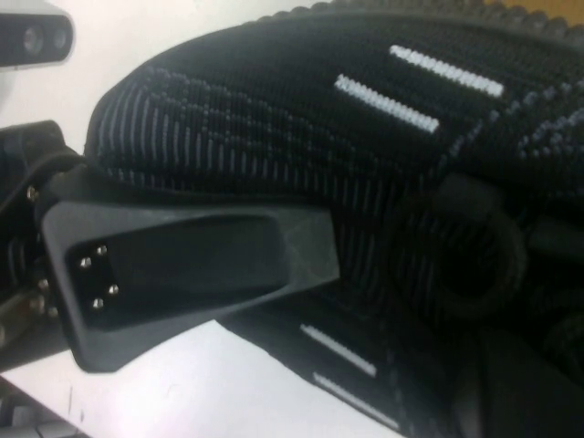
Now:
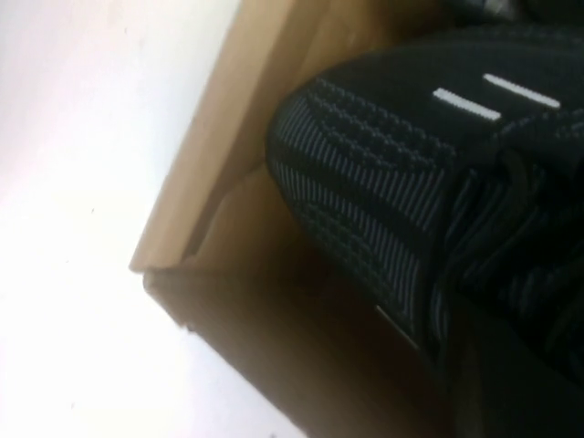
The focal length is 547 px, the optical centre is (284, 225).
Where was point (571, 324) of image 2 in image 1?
on the gripper
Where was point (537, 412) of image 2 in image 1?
on the gripper
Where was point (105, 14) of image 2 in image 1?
out of view
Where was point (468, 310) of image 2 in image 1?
on the gripper
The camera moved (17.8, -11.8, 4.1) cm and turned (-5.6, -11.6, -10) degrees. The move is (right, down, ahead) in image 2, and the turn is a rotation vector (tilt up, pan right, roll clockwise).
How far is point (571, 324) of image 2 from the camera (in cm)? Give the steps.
In image 1: it moves with the camera, so can't triangulate
Estimated depth ≈ 9.5 cm
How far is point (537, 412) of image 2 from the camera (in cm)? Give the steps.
In image 1: it moves with the camera, so can't triangulate
Estimated depth ≈ 7.0 cm
